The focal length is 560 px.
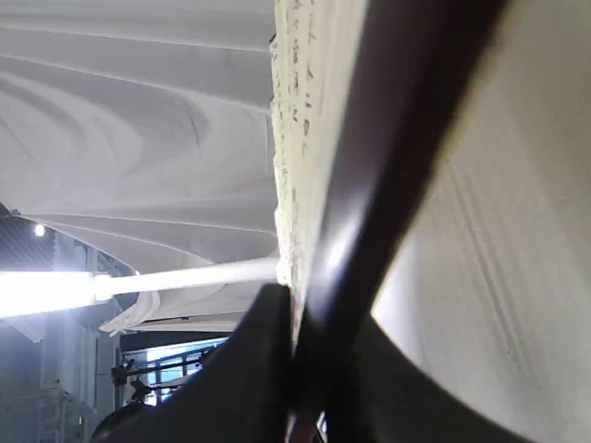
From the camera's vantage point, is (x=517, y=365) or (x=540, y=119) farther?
(x=517, y=365)

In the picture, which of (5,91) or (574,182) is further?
(5,91)

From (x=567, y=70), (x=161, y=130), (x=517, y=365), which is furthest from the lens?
(x=161, y=130)

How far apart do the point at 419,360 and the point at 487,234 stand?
0.197 metres

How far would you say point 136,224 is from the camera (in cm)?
238.1

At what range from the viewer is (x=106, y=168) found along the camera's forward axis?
1.991 m

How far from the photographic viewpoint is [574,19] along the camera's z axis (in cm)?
22.8

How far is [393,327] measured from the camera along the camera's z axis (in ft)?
1.831

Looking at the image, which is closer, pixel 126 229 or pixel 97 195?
pixel 97 195

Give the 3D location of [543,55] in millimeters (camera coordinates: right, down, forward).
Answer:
(114, -76, 253)

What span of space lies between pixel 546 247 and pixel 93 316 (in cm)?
650.8

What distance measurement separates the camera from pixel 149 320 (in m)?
3.243

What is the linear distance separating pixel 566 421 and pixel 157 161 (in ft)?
6.054

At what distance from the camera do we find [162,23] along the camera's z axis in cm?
141.1

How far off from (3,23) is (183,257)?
148.5 cm

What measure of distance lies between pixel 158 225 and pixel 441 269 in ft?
6.951

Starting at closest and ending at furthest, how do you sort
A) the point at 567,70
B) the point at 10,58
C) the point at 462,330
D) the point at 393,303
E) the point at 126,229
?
the point at 567,70
the point at 462,330
the point at 393,303
the point at 10,58
the point at 126,229

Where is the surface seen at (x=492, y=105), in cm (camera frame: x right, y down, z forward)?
(10.9, -6.4, 30.5)

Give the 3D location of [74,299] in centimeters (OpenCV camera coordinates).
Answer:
(-24.7, 8.7, 64.5)

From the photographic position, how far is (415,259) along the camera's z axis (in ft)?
1.521

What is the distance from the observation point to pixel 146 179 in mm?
2086

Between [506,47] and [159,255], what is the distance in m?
2.479

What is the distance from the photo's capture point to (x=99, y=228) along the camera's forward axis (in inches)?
93.28
